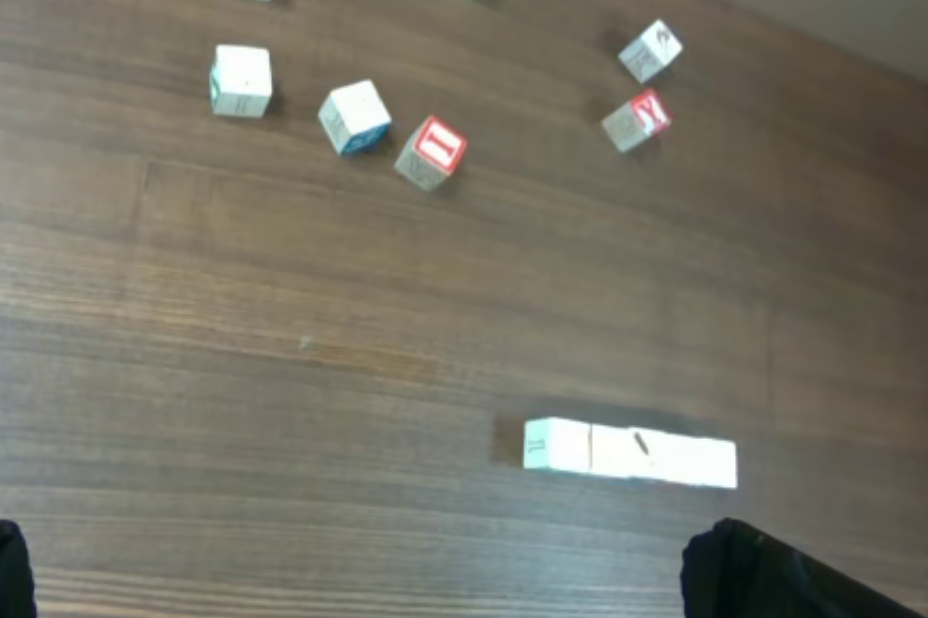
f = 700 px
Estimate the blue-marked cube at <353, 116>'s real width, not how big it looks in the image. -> Best guess: 4 cm.
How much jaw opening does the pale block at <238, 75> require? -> I'd put it at 4 cm.
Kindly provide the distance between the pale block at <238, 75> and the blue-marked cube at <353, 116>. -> Around 7 cm.
